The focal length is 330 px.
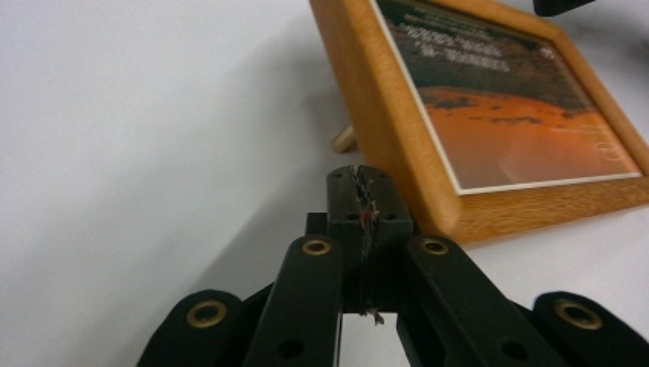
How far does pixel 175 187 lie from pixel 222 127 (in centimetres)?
3.5

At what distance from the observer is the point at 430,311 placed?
2.44 inches

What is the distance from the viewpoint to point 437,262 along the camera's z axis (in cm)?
6.9

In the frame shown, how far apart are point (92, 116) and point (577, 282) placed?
23.1cm

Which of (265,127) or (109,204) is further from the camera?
(265,127)

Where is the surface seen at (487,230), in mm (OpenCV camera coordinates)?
(51, 14, 103)

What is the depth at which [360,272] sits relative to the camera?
80 millimetres

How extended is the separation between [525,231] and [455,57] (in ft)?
0.244

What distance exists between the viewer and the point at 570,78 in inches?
7.15

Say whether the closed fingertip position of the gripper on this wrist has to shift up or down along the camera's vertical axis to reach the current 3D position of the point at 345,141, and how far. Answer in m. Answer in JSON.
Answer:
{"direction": "up", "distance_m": 0.022}

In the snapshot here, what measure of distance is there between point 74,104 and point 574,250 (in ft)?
0.792

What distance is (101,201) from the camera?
129mm

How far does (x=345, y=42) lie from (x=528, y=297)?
0.439 ft

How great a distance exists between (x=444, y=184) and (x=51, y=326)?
135 millimetres

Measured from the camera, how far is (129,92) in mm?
151

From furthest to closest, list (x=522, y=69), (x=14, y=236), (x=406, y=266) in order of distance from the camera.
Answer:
(x=522, y=69) > (x=14, y=236) > (x=406, y=266)

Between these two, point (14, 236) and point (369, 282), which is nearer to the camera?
point (369, 282)

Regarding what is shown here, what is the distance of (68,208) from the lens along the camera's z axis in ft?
0.411

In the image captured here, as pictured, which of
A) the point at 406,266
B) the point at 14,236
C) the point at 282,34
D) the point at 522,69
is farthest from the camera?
the point at 282,34

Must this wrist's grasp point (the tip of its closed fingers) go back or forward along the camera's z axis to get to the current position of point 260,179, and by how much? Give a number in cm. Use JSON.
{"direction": "forward", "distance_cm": 3.4}

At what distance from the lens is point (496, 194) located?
0.350ft

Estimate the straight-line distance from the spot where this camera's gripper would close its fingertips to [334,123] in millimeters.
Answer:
64

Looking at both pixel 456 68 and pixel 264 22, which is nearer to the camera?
pixel 456 68

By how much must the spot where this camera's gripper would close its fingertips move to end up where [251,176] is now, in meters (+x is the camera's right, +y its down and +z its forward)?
(-0.042, -0.005, 0.034)

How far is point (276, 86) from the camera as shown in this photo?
0.169m

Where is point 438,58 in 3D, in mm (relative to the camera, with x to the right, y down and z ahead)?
(45, -49, 131)

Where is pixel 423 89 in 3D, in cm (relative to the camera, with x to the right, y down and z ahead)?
(3.5, -3.3, 11.7)
